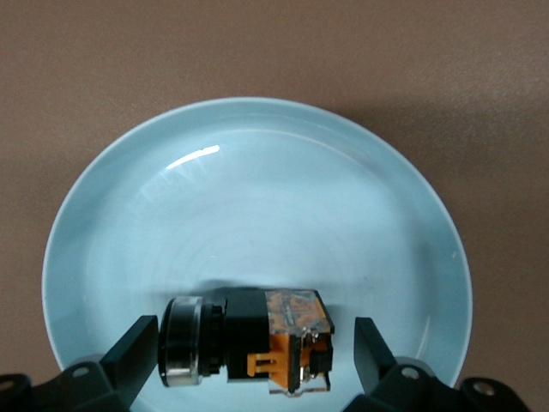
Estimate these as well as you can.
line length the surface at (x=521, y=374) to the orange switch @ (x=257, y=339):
5.5 in
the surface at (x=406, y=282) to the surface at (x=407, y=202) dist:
1.5 in
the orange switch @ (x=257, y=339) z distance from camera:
4.9 in
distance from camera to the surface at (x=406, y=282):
5.9 in
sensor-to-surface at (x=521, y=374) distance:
6.5 in
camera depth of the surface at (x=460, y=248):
5.3 in
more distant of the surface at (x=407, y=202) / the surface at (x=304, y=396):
the surface at (x=304, y=396)
